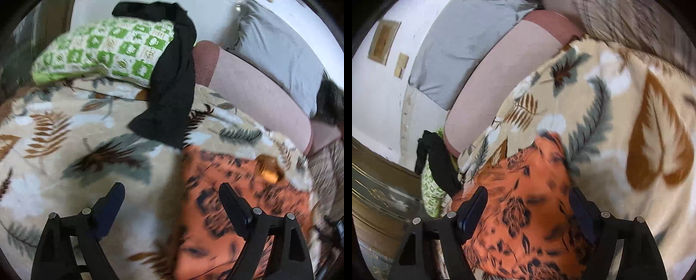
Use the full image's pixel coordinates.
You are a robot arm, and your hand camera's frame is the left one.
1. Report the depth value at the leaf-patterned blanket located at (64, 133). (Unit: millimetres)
The leaf-patterned blanket located at (64, 133) has a depth from the camera of 197 millimetres.
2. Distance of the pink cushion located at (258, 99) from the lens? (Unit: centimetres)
Along the camera's viewing axis, the pink cushion located at (258, 99) is 37.9 centimetres out.
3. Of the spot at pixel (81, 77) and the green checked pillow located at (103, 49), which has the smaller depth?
Measured from the camera, the closer of the spot at pixel (81, 77) and the green checked pillow located at (103, 49) is the green checked pillow located at (103, 49).
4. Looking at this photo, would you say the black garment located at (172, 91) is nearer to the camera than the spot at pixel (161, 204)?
no
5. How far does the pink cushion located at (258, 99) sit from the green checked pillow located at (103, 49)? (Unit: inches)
A string stretched from the green checked pillow located at (103, 49) to the pink cushion located at (258, 99) would measure 19.7 inches.
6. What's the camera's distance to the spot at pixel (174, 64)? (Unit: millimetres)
The estimated depth of the spot at pixel (174, 64) from the camera is 255 millimetres.
